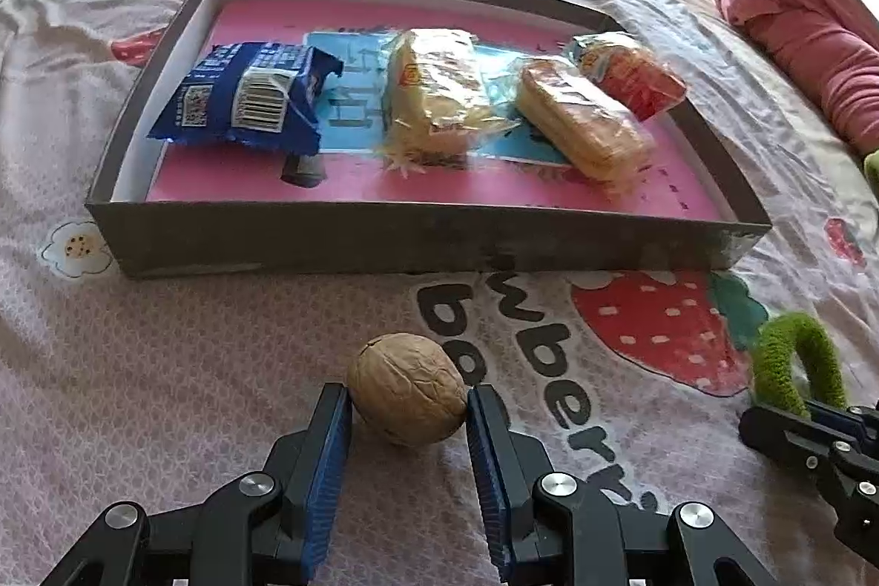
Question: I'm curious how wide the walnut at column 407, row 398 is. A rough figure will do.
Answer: Probably around 3 centimeters.

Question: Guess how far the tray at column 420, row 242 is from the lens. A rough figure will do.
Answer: About 16 centimeters.

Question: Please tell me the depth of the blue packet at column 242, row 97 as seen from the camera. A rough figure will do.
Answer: It's roughly 16 centimeters from the lens.

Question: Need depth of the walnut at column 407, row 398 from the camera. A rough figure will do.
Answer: 11 centimeters, roughly.

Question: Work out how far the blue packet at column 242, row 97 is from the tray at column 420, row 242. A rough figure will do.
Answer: Roughly 9 centimeters.

